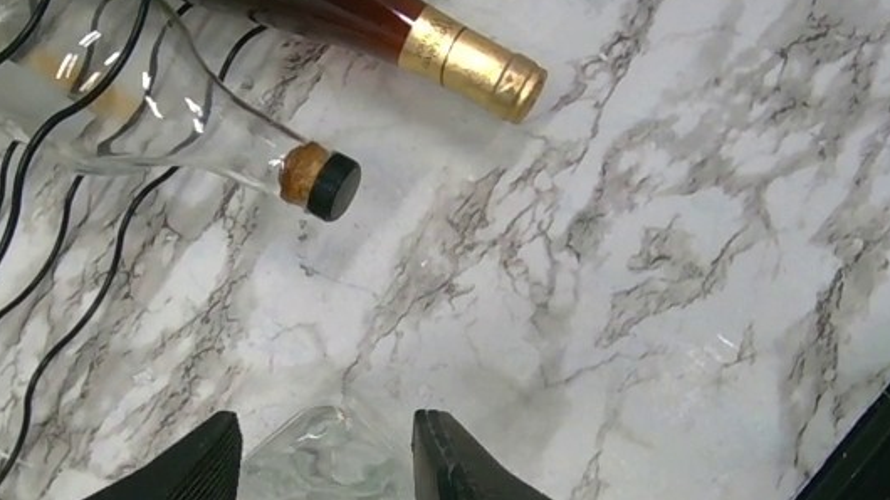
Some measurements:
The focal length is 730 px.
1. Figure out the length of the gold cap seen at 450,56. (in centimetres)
6.2 centimetres
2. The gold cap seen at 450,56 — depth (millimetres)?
320 millimetres
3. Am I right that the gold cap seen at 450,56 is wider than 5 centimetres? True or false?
false
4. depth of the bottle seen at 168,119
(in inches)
12.7 inches
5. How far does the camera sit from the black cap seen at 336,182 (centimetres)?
29.7 centimetres
